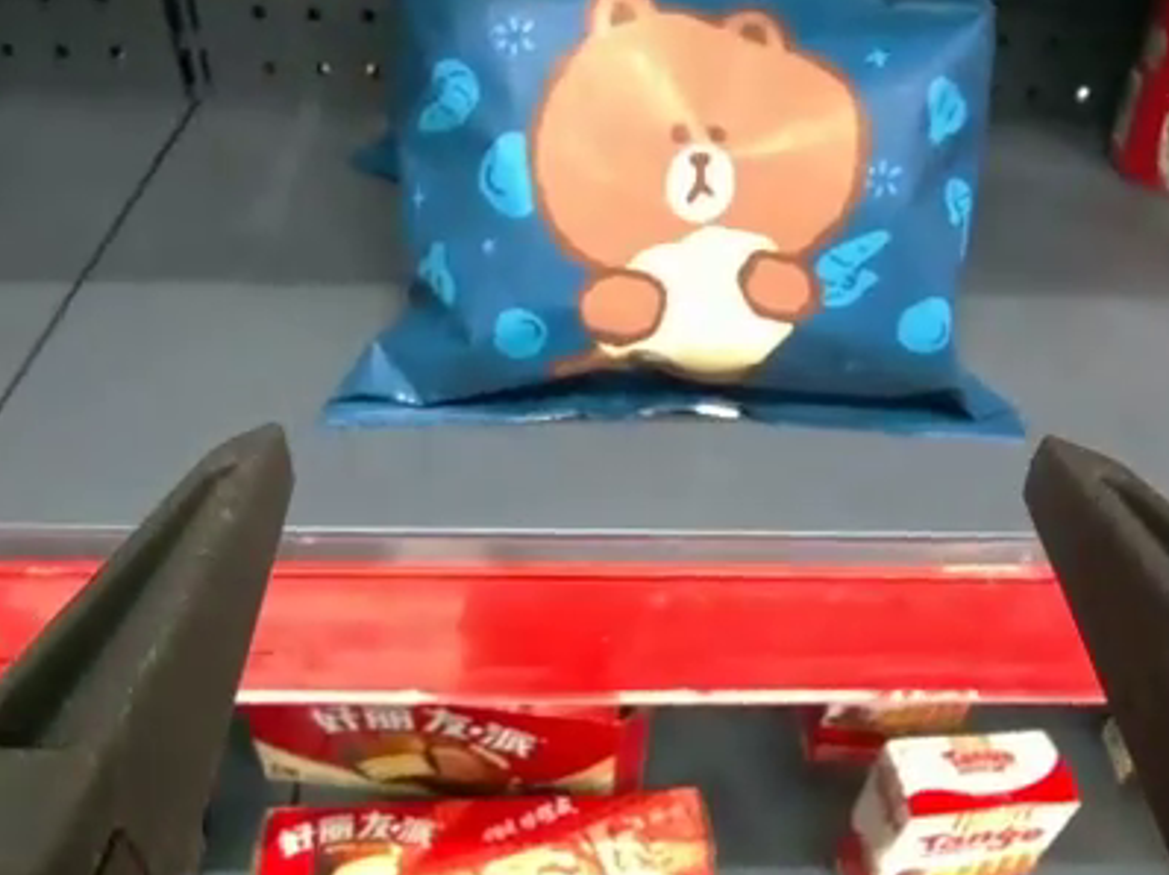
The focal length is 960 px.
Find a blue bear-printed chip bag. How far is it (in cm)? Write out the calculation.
Location: (691, 127)
Endpoints: (403, 198), (973, 198)
Apparent size = 973 - 403 = 570 px
Physical size: about 16.1 cm
Distance = focal length * physical size / apparent size = 960 * 16.1 / 570 = 27.1 cm
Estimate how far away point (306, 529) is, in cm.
25.5
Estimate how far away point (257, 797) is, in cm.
63.9
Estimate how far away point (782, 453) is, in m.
0.285
